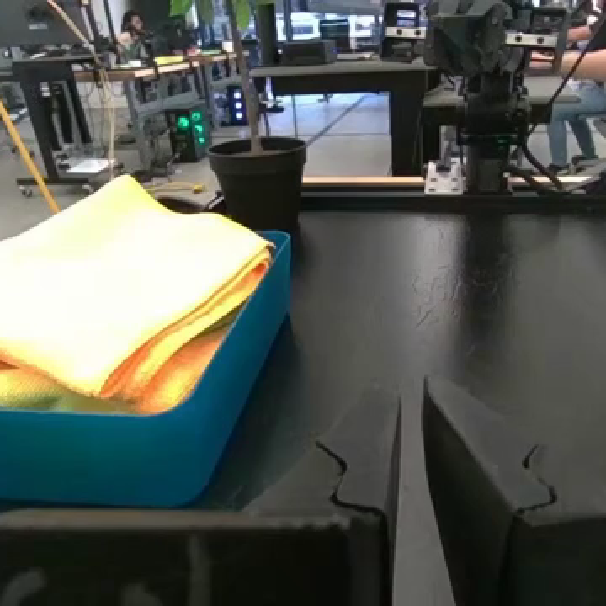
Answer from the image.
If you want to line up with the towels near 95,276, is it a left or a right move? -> Left!
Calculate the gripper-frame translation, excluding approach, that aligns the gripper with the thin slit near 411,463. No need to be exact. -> Correction is 2 cm to the right and 13 cm down.
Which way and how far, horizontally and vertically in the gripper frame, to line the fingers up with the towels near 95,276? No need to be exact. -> Aligning the claw with the towels near 95,276 in the tool frame takes 18 cm to the left and 4 cm down.
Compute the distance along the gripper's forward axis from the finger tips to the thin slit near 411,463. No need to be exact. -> 17 cm from the fingertips.
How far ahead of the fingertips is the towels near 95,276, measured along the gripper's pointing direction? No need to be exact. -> Roughly 24 cm.
